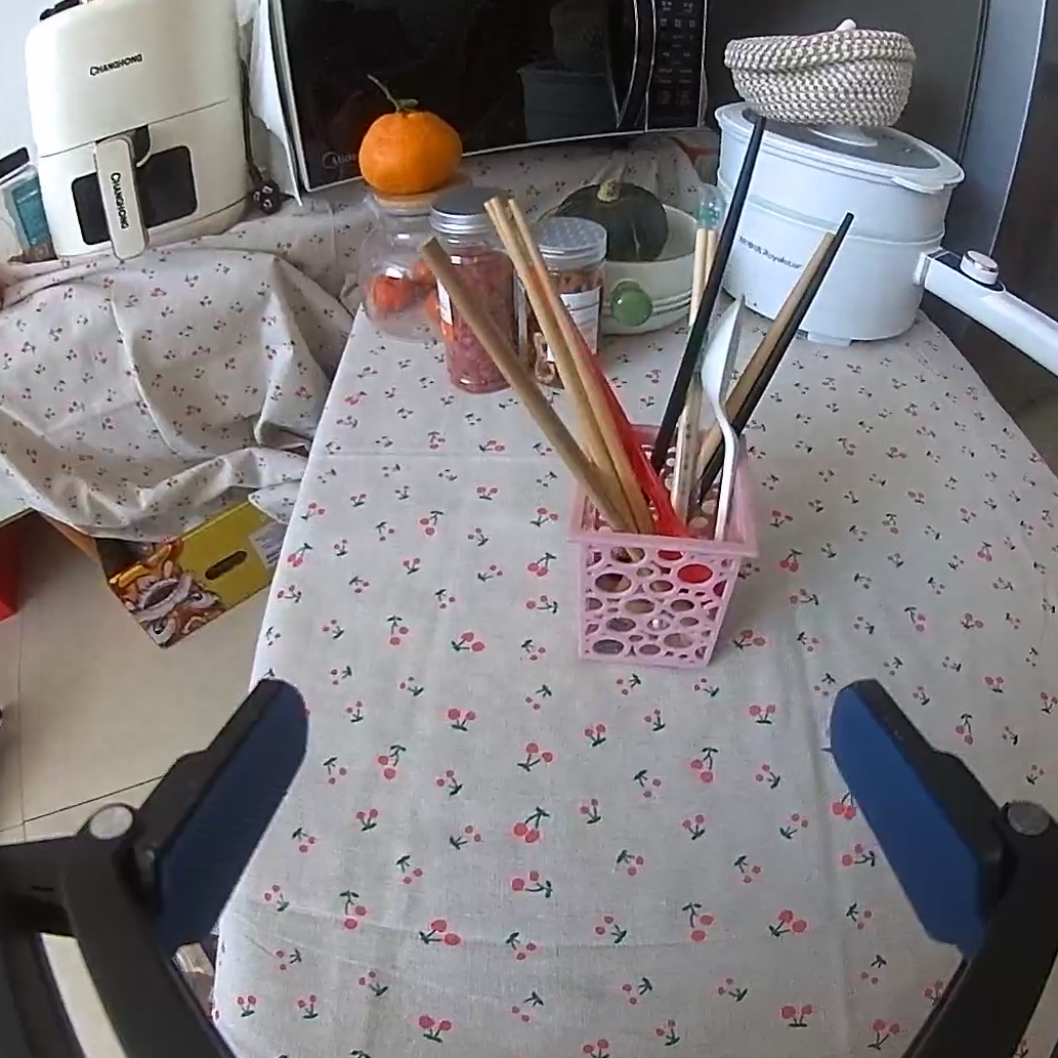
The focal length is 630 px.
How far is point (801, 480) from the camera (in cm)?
41.1
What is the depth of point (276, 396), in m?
0.597
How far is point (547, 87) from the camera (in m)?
0.533
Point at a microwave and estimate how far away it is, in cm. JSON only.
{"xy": [529, 29], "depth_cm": 47.7}
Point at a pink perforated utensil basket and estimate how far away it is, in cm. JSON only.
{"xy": [653, 597], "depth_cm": 27.7}
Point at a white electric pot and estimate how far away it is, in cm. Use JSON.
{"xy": [812, 176], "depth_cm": 41.5}
